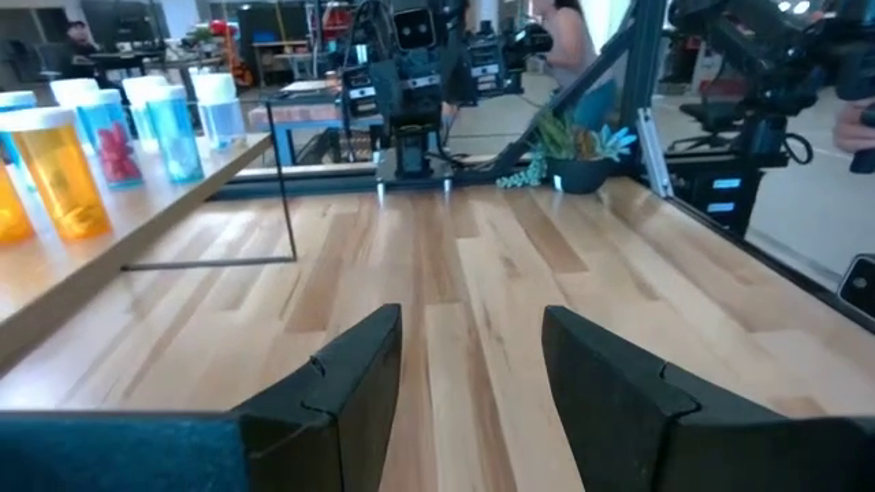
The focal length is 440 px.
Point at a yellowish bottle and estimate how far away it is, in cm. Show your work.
Pixel: (41, 127)
Edges: (34, 110), (75, 238)
Size in pixels = √((75 − 34)² + (238 − 110)²) = 134 px
Physical size ≈ 6.3 cm
Depth = focal length × physical size ÷ size in pixels = 440 × 6.3 ÷ 134 = 20.7 cm
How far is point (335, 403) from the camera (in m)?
0.06
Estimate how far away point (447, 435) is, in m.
0.29
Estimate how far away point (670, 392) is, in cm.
6.4
